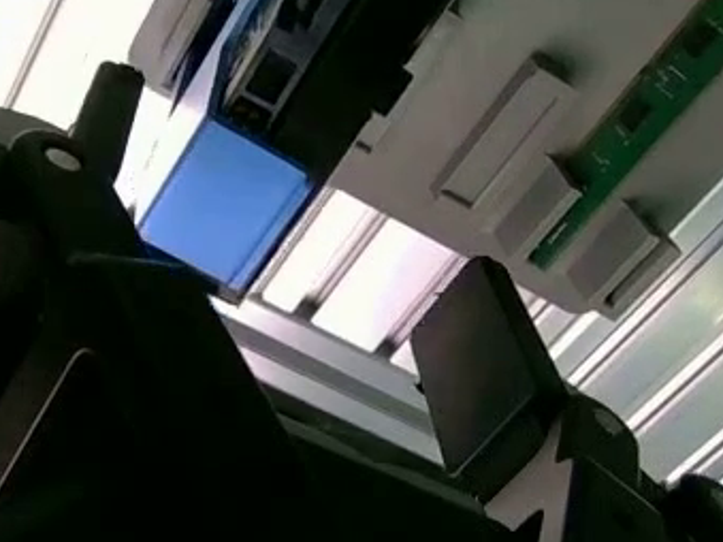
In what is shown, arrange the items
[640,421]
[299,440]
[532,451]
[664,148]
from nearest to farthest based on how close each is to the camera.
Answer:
[299,440] < [532,451] < [664,148] < [640,421]

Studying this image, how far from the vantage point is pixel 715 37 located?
0.28m

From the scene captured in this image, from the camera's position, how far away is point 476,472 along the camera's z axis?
5.04 inches

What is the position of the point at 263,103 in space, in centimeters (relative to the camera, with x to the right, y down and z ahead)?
(-1.6, -2.7, 13.7)

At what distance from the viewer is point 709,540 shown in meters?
0.12

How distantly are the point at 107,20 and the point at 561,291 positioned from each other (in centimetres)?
19.9

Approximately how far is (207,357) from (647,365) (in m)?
0.33

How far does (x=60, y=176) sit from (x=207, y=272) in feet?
0.16

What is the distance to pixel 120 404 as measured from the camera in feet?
0.26

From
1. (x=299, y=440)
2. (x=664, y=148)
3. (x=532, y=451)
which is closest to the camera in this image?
(x=299, y=440)

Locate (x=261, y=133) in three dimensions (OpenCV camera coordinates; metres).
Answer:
(-0.017, -0.023, 0.139)

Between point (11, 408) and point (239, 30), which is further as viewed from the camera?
point (239, 30)

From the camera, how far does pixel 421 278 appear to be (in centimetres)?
34.4

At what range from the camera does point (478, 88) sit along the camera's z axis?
0.29 meters

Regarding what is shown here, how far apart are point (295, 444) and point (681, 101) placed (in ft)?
0.76

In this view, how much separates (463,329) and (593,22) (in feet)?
0.58

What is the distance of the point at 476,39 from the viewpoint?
0.935 feet

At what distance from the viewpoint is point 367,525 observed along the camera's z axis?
0.270 ft

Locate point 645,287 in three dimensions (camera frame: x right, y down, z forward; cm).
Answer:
(10.0, 0.6, 31.9)

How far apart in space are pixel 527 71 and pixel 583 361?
14.0 cm

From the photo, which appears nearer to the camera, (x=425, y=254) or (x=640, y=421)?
(x=425, y=254)

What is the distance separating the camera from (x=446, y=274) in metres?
0.34
